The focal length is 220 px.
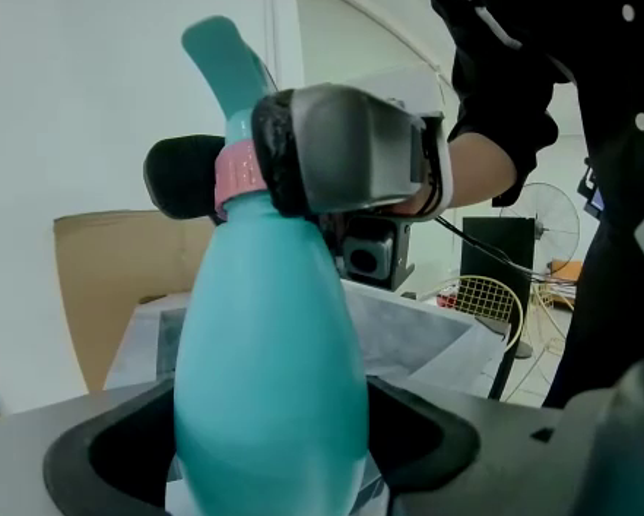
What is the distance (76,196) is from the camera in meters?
0.309

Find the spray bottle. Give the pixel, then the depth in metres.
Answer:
(270, 369), 0.064 metres

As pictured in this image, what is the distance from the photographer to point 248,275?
72 millimetres

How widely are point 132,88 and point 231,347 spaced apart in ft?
2.324

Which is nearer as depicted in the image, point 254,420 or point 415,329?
point 254,420

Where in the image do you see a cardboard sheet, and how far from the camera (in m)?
(111, 296), 0.365 m

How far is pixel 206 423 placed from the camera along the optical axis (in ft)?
0.193

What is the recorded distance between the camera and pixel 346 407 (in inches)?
2.86

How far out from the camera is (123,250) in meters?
0.381

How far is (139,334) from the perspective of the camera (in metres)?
0.239

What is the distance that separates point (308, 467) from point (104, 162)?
0.655m

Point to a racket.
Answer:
(482, 301)

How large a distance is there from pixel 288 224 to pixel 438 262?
162.7cm

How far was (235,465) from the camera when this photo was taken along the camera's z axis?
55 millimetres

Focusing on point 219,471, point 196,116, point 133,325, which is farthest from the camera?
point 196,116

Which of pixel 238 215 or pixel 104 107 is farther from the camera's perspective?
pixel 104 107

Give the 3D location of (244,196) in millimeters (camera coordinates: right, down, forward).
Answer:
(-29, -24, 81)

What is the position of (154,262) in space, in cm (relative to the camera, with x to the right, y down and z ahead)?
(-39.5, 0.6, 42.7)

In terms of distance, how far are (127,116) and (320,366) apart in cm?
68.1

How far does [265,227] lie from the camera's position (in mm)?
79
